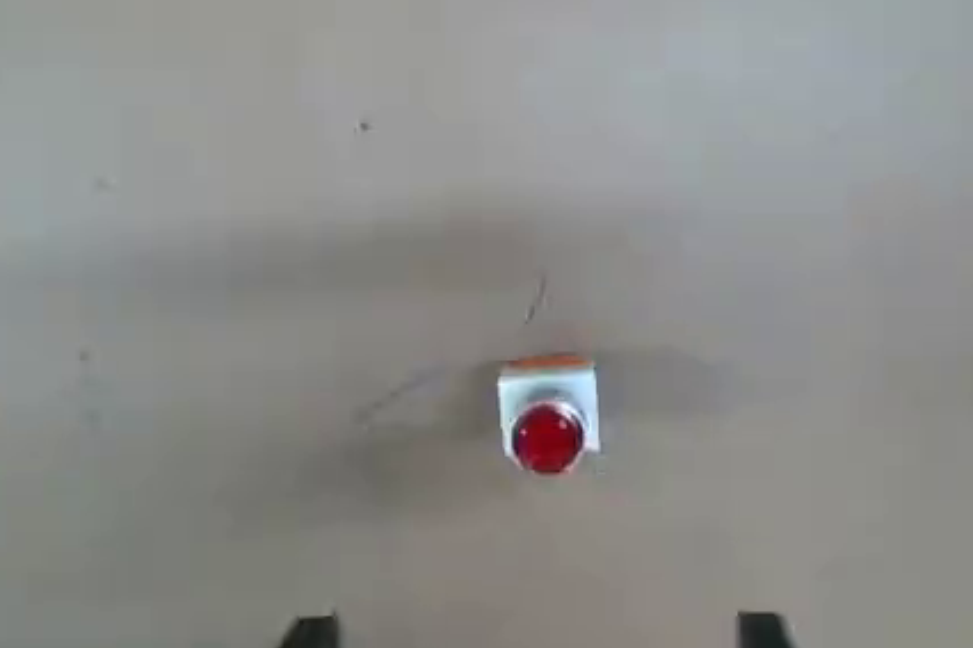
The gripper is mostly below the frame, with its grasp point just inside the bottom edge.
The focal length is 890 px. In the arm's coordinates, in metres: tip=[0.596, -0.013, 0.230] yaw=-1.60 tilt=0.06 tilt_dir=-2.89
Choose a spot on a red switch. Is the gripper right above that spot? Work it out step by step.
Red switch: at (551, 436)
Spot straight below the gripper: (564, 406)
Offset right in the picture ≈ -0.004 m
Offset up in the picture ≈ -0.008 m
Picture right, in the arm's axes = (cos(yaw), sin(yaw)) = (cos(-1.60), sin(-1.60)) = (-0.029, -1.000)
Picture up, in the arm's axes = (-sin(yaw), cos(yaw)) = (1.000, -0.029)
Move = offset right * picture right + offset up * picture up = -0.004 * (-0.029, -1.000) + (-0.008) * (1.000, -0.029) = (-0.008, 0.004) m
Target = tip + move = (0.596, -0.013) + (-0.008, 0.004) = (0.588, -0.009) m
Length of the move = sqrt((-0.008)^2 + 0.004^2) = 0.009 m
Lined up (within 0.02 m)? 0.009 < 0.02, so yes
